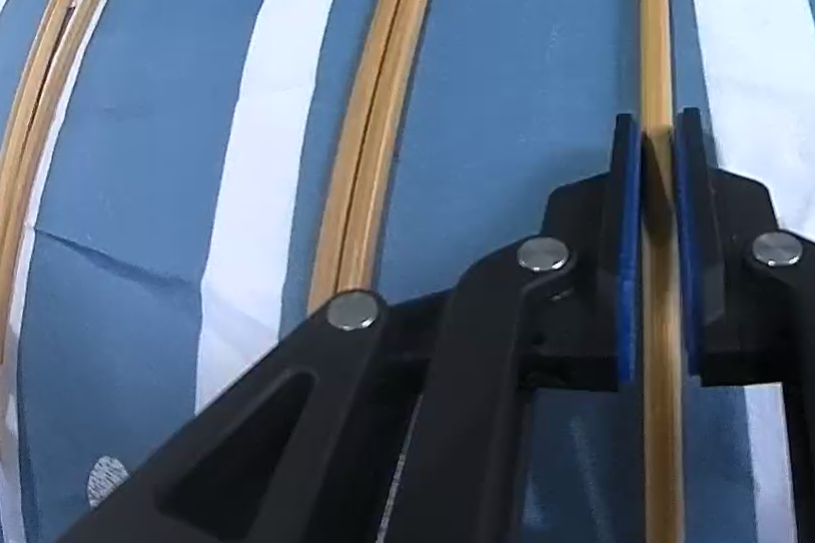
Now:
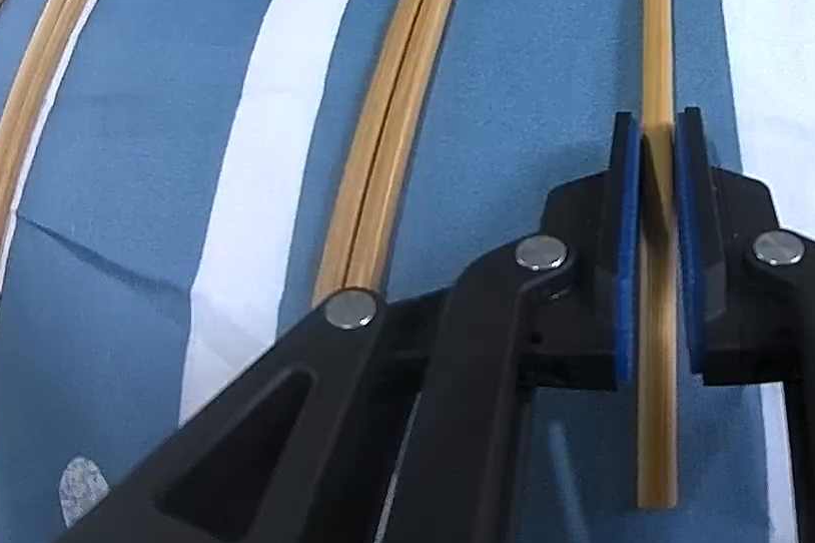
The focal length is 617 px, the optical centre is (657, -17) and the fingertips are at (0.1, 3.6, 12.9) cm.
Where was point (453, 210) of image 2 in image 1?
[445, 200]
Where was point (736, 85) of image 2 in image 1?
[705, 52]
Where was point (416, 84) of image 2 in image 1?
[398, 75]
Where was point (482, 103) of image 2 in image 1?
[466, 91]
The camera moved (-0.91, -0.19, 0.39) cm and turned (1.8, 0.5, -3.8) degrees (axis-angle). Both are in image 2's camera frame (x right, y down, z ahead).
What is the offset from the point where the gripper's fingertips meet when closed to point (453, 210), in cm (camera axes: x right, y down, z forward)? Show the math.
In image 1: (445, 200)
Lens distortion: too large to triangulate
Estimated depth ≈ 12.2 cm
Right of the camera ≈ -4.4 cm
Down from the camera ≈ 4.9 cm
Offset = (right, down, depth) - fingertips = (-4.4, 4.9, 12.2) - (0.1, 3.6, 12.9) = (-4.5, 1.3, -0.7) cm
Is that point where the fingertips would close? maybe
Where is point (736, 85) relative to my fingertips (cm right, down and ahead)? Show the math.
In image 1: (705, 52)
Lens distortion: small
Without the rotation = (705, 52) rotated by (-1.8, -0.5, 3.8) degrees = (694, 75)
Shift in x = 694 - 736 = -42 px
Pixels from centre = 694 - 657 = 37 px
Depth = (focal length · move right - pixels from centre · move ahead) / shift = (617 · (-0.91) - 37 · 0.39) / (-42) = (-561.47 - 14.43) / (-42) = -575.9 / (-42) = 13.7 cm
Right of the camera = (x - centre x) · depth / focal length = (736 - 657) · 13.7 / 617 = 1.8 cm
Down from the camera = (y - centre y) · depth / focal length = (85 - (-17)) · 13.7 / 617 = 2.3 cm
Offset = (right, down, depth) - fingertips = (1.8, 2.3, 13.7) - (0.1, 3.6, 12.9) = (1.7, -1.3, 0.8) cm
Is that point where the fingertips would close? maybe
